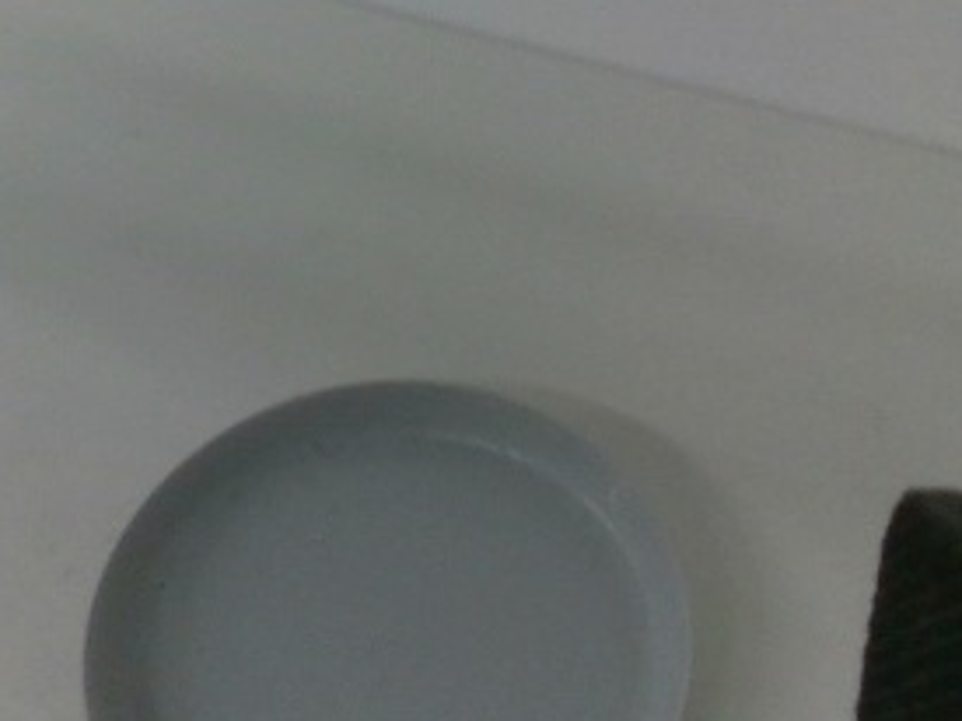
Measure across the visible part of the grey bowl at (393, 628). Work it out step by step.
Real size ~ 18.7 cm
Edges: (96, 602), (687, 602)
Size in pixels = 687 - 96 = 591 px
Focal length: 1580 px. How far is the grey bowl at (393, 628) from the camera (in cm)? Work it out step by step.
Distance = focal length * real size / size in pixels = 1580 * 18.7 / 591 = 50.0 cm
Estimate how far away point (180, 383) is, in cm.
59.8
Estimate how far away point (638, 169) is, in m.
0.643
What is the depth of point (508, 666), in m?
0.494
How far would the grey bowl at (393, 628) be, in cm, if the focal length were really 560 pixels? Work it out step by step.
Distance = focal length * real size / size in pixels = 560 * 18.7 / 591 = 17.7 cm
